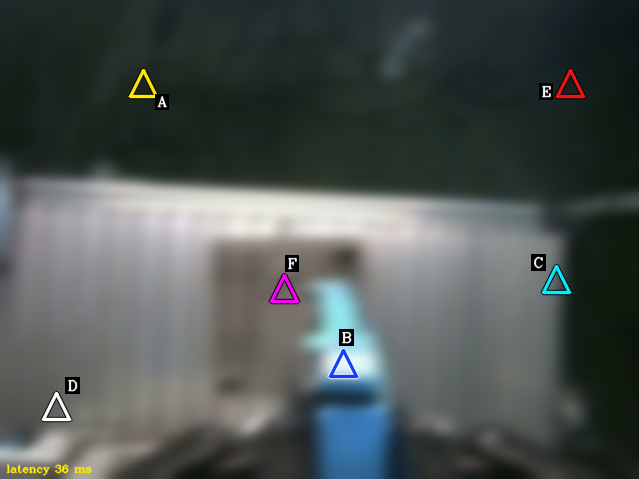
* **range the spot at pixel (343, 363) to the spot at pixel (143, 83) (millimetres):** 1513
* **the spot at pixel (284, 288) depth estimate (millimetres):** 544
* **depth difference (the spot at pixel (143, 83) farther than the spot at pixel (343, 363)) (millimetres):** 1247
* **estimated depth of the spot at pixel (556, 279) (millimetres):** 581
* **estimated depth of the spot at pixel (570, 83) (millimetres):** 1455
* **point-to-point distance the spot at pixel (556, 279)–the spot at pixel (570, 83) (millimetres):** 1238
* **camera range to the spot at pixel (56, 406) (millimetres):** 530
